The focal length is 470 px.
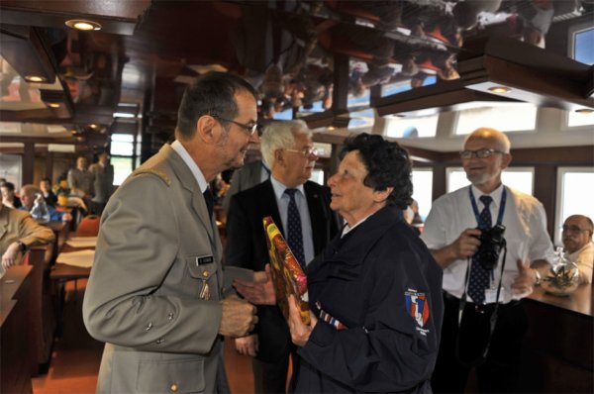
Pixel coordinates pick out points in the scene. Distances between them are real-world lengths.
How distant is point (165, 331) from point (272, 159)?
171cm

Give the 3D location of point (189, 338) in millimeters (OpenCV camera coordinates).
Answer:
(-314, 413, 1377)

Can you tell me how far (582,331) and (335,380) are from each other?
2.36m

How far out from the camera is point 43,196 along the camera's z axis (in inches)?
148

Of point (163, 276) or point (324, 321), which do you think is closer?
point (163, 276)

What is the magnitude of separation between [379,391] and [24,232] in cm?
242

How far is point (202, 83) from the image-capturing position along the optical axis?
1.62m

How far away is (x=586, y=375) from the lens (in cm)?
313

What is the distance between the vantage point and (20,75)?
314 centimetres

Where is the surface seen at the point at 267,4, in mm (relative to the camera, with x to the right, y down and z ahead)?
(-162, -1071, 2619)

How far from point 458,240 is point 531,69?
120 cm

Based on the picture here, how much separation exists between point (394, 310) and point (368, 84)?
137 inches

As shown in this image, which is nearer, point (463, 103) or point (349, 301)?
point (349, 301)

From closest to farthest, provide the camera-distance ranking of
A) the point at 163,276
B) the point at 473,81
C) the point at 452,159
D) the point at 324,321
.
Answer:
1. the point at 163,276
2. the point at 324,321
3. the point at 473,81
4. the point at 452,159

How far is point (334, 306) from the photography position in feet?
5.47

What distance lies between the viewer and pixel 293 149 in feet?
9.34

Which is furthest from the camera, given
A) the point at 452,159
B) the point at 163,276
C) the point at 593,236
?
the point at 452,159

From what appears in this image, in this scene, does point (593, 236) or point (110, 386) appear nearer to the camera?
point (110, 386)

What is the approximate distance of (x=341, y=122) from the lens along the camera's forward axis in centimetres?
538

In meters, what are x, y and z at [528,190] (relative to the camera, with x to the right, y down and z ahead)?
(2.11, -0.06, 4.29)

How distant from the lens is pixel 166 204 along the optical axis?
1.39 meters

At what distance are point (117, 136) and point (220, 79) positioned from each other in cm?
529

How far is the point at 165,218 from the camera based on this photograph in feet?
4.49
